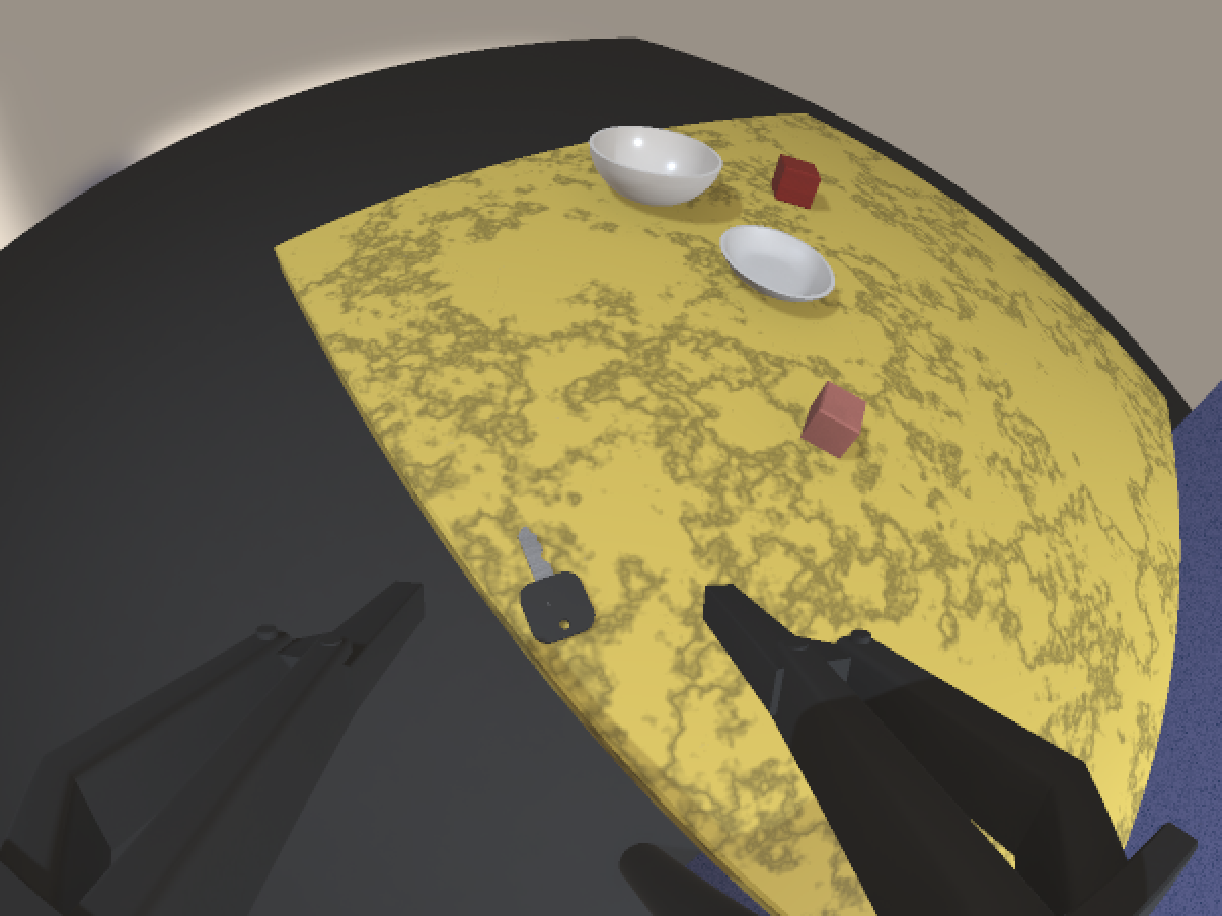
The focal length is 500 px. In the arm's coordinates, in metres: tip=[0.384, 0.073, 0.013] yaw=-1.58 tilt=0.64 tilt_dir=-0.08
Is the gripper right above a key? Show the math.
Key: pixel (552, 596)
Where the gripper would land if it went straight down: (555, 646)
Offset right in the picture ≈ -0.002 m
Offset up in the picture ≈ 0.019 m
Picture right, in the arm's axes = (cos(yaw), sin(yaw)) = (cos(-1.58), sin(-1.58)) = (-0.009, -1.000)
Picture up, in the arm's axes = (-sin(yaw), cos(yaw)) = (1.000, -0.009)
Move = offset right × picture right + offset up × picture up = -0.002 × (-0.009, -1.000) + 0.019 × (1.000, -0.009) = (0.019, 0.002) m
New position = tip + move = (0.384, 0.073) + (0.019, 0.002) = (0.403, 0.075) m
Distance to move = √(0.019² + 0.002²) = 0.019 m
Lined up (within 0.02 m)? 0.019 < 0.02, so yes
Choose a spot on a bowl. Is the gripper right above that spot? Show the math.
Bowl: pixel (777, 264)
Where the gripper would land if it went straight down: (555, 646)
Offset right in the picture ≈ 0.157 m
Offset up in the picture ≈ 0.254 m
Picture right, in the arm's axes = (cos(yaw), sin(yaw)) = (cos(-1.58), sin(-1.58)) = (-0.009, -1.000)
Picture up, in the arm's axes = (-sin(yaw), cos(yaw)) = (1.000, -0.009)
Move = offset right × picture right + offset up × picture up = 0.157 × (-0.009, -1.000) + 0.254 × (1.000, -0.009) = (0.253, -0.159) m
New position = tip + move = (0.384, 0.073) + (0.253, -0.159) = (0.637, -0.086) m
Distance to move = √(0.253² + (-0.159)²) = 0.299 m
Lined up (within 0.02 m)? 0.299 ≥ 0.02, so no
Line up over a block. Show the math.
Block: pixel (833, 420)
Where the gripper would land if it went straight down: (555, 646)
Offset right in the picture ≈ 0.133 m
Offset up in the picture ≈ 0.096 m
Picture right, in the arm's axes = (cos(yaw), sin(yaw)) = (cos(-1.58), sin(-1.58)) = (-0.009, -1.000)
Picture up, in the arm's axes = (-sin(yaw), cos(yaw)) = (1.000, -0.009)
Move = offset right × picture right + offset up × picture up = 0.133 × (-0.009, -1.000) + 0.096 × (1.000, -0.009) = (0.095, -0.134) m
New position = tip + move = (0.384, 0.073) + (0.095, -0.134) = (0.479, -0.061) m
Distance to move = √(0.095² + (-0.134)²) = 0.164 m
Lined up already (within 0.02 m)? 0.164 ≥ 0.02, so no
